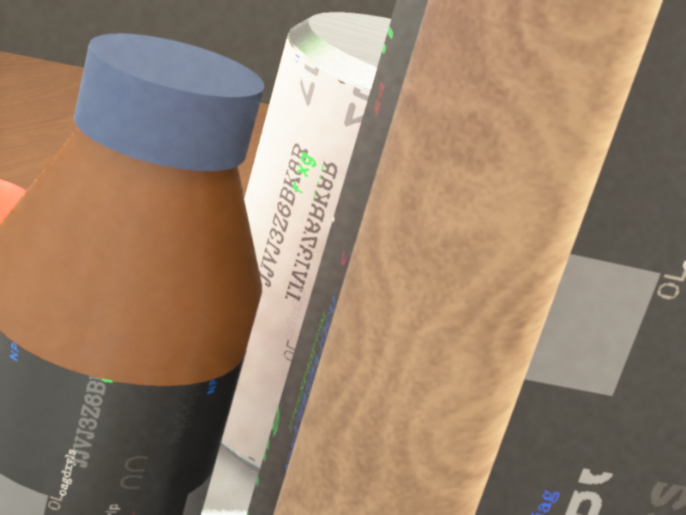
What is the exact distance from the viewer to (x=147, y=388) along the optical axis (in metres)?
0.225

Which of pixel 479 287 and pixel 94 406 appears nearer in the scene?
pixel 479 287

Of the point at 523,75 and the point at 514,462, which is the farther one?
the point at 514,462

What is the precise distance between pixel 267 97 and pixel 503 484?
11.289ft

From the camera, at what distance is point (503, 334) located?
0.507 feet

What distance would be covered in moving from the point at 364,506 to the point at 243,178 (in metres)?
2.886

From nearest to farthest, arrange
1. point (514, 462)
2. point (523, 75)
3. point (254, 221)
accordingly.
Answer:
point (523, 75)
point (514, 462)
point (254, 221)

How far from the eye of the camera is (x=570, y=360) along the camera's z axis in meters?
0.212

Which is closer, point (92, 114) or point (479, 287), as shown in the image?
point (479, 287)

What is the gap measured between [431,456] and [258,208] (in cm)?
18.1

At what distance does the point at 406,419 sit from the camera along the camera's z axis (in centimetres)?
15.7

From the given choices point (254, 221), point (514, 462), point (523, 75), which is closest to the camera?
point (523, 75)

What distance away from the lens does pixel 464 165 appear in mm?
146

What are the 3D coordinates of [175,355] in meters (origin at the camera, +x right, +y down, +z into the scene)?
(-0.028, 0.016, 0.225)

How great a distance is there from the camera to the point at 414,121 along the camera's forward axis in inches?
5.91

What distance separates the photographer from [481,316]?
15.2cm

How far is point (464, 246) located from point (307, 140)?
171mm

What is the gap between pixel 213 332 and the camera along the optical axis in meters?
0.227

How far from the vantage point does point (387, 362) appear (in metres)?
0.156

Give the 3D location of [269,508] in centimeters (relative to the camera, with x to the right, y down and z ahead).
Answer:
(-1.6, 5.6, 30.2)

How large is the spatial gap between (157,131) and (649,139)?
3.03 inches

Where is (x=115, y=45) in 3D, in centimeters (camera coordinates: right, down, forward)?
(-3.8, -3.6, 22.8)

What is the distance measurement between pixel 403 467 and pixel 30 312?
8.8cm
